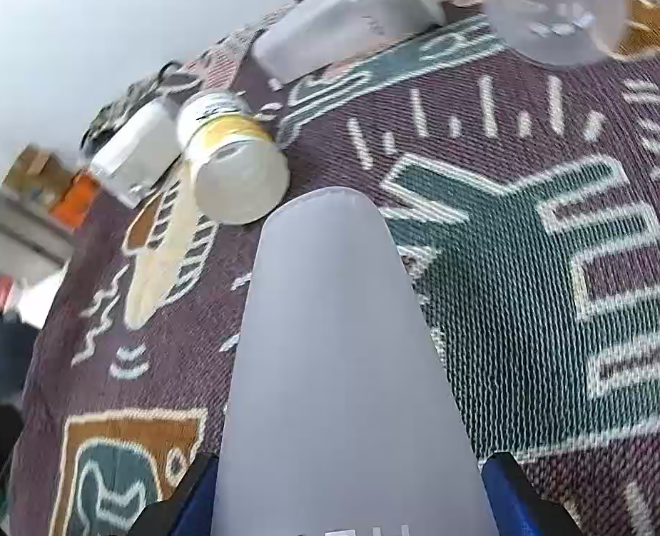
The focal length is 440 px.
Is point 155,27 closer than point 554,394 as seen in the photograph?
No

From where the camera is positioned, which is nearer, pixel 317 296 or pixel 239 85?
pixel 317 296

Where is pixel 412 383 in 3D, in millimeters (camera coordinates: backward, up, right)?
(-105, -28, 21)

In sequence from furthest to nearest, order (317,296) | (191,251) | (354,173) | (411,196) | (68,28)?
(68,28)
(191,251)
(354,173)
(411,196)
(317,296)

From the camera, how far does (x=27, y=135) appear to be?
1.982 meters

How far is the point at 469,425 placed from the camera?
16.0 centimetres

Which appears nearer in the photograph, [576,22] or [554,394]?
[554,394]

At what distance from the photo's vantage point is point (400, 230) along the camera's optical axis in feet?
0.747

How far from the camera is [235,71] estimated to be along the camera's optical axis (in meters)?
0.449

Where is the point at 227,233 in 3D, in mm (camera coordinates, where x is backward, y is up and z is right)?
(-311, 26, -73)

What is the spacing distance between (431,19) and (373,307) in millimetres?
276

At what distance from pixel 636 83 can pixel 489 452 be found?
223 millimetres

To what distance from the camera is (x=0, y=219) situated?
2.201 metres

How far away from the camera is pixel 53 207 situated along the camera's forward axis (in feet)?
7.559

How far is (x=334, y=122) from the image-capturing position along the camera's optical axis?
0.310 metres

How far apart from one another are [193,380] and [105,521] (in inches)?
4.97

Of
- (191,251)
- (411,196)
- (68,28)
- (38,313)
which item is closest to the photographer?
(411,196)

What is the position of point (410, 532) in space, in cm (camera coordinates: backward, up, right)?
(-7.4, -5.1, 1.6)

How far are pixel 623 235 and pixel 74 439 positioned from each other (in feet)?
1.304

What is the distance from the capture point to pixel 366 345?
111 millimetres

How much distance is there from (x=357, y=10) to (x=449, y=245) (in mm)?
215

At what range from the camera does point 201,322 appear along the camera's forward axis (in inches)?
10.87

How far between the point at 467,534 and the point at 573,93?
0.783ft
